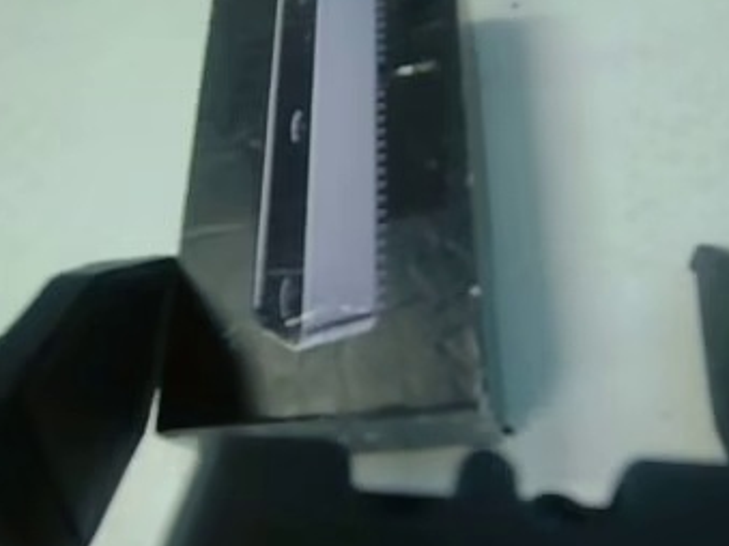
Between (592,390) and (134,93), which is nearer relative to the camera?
(592,390)

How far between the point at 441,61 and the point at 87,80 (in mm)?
132

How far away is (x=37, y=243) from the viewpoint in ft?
0.591

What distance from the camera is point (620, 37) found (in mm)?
136

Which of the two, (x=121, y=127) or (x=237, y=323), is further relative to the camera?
(x=121, y=127)

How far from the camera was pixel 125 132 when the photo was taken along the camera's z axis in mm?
188

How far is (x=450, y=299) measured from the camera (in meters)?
0.095

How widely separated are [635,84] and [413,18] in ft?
0.154

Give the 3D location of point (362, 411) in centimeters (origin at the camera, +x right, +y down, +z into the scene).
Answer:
(0.0, 2.0, 8.9)

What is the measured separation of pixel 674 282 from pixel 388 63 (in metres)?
0.066

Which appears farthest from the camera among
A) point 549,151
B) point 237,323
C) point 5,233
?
point 5,233

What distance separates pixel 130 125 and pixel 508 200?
0.114m

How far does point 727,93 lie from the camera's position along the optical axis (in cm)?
12.0

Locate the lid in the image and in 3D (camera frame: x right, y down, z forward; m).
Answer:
[351, 134], at (-0.002, -0.025, 0.118)

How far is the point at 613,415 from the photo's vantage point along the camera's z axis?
0.326 ft

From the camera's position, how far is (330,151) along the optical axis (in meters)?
0.118

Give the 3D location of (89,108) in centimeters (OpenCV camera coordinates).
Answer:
(-7.9, -4.7, 20.0)

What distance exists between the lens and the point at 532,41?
0.476 feet
